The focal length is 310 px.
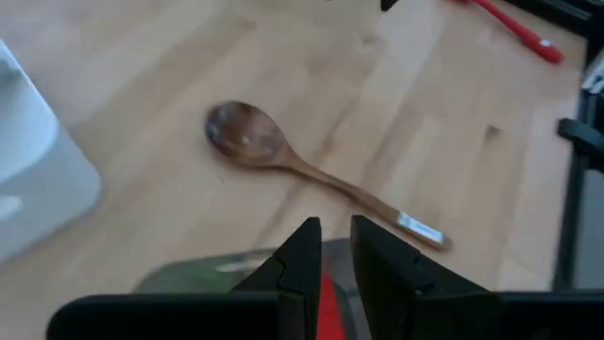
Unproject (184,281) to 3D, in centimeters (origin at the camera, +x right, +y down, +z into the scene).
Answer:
(-8.5, 7.7, 21.6)

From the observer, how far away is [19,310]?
19.9 centimetres

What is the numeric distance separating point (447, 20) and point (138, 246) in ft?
1.474

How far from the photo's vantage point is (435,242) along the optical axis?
0.253 meters

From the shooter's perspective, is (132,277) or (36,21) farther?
(36,21)

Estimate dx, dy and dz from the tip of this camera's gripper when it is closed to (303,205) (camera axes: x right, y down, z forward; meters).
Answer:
(-0.011, 0.008, 0.150)

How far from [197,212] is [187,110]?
0.336 feet

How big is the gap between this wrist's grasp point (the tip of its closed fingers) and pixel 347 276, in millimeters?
132

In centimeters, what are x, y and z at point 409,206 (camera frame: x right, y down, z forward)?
(9.4, 3.0, 27.4)

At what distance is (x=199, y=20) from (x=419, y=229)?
319mm

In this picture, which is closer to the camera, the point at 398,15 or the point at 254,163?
the point at 254,163

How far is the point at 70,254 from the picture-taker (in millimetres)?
218

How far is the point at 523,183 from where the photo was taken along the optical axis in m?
0.304

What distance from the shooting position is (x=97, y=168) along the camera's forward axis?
0.249m

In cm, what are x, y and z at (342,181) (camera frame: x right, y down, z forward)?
(3.3, 0.8, 27.3)

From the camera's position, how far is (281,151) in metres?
0.266

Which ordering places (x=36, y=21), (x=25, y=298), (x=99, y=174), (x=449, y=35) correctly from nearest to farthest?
(x=25, y=298) < (x=99, y=174) < (x=36, y=21) < (x=449, y=35)

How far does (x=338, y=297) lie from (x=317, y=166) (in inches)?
4.44

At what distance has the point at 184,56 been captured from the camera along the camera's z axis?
0.316m

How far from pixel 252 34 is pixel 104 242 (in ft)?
0.838

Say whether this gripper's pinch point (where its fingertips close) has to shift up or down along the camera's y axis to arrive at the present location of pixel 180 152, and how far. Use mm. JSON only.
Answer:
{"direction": "up", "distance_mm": 37}

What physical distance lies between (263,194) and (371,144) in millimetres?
116

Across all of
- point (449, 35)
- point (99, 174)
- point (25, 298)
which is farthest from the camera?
point (449, 35)

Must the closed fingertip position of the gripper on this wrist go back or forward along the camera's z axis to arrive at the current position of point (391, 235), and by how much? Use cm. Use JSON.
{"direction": "back", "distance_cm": 2.3}

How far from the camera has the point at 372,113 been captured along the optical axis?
31.6 centimetres

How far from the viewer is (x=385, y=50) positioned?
36.3 centimetres

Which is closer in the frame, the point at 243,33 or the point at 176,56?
the point at 176,56
